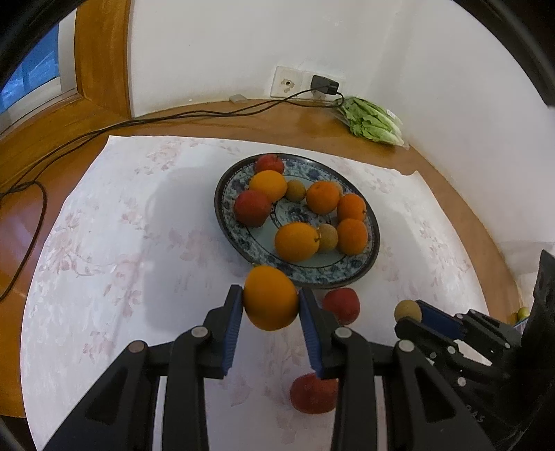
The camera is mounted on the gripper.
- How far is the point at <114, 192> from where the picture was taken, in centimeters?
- ~19.0 centimeters
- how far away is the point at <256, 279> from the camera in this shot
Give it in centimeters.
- ~11.4 centimeters
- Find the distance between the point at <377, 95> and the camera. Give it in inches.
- ~22.1 inches
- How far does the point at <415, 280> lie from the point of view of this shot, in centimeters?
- ~20.6 centimeters
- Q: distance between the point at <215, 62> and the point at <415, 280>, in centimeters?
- ~51.0 centimeters
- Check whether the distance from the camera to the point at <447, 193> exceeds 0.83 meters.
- no
